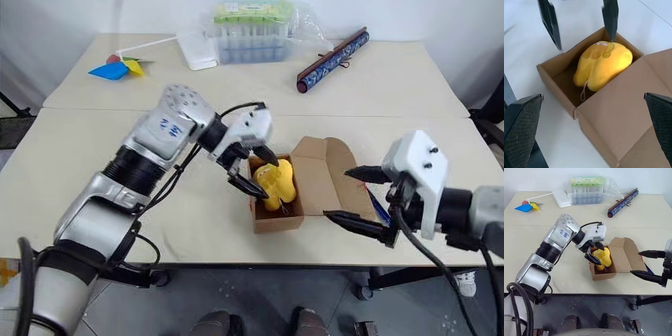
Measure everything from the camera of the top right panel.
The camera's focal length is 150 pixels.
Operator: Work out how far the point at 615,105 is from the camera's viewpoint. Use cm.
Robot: 19.7 cm
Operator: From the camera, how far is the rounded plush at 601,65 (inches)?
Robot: 8.8 in
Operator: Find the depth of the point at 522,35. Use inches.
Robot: 12.8 in
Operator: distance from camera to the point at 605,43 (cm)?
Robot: 24.4 cm
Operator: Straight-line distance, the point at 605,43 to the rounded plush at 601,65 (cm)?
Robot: 4.3 cm
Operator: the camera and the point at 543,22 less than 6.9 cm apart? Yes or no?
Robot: no
